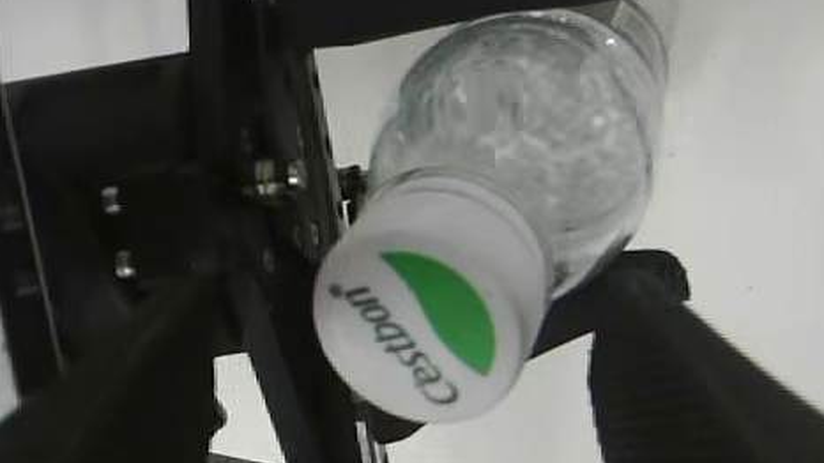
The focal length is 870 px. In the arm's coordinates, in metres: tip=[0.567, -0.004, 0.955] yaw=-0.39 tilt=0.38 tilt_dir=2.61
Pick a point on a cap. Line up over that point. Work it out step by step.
Cap: at (428, 317)
Where the gripper would land: (406, 337)
Error right in the image: about 0.004 m
Error up in the image: about 0.005 m
Image right, in the arm's axes = (cos(yaw), sin(yaw)) = (cos(-0.39), sin(-0.39)) = (0.925, -0.380)
Image up, in the arm's axes = (-sin(yaw), cos(yaw)) = (0.380, 0.925)
Move = error right * image right + error up * image up = 0.004 * (0.925, -0.380) + 0.005 * (0.380, 0.925) = (0.006, 0.003) m
New position = tip + move = (0.567, -0.004) + (0.006, 0.003) = (0.573, -0.001) m
Length of the move = sqrt(0.006^2 + 0.003^2) = 0.007 m
Lined up to begin with (within 0.02 m)? 0.007 < 0.02, so yes
